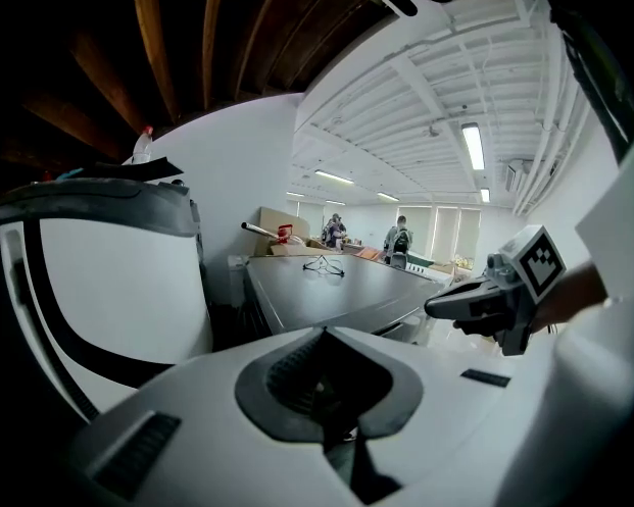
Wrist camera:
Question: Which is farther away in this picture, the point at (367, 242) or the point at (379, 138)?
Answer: point at (367, 242)

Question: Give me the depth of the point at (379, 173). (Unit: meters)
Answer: 3.76

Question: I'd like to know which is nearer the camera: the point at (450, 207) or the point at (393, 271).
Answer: point at (393, 271)

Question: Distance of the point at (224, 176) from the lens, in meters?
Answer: 1.19

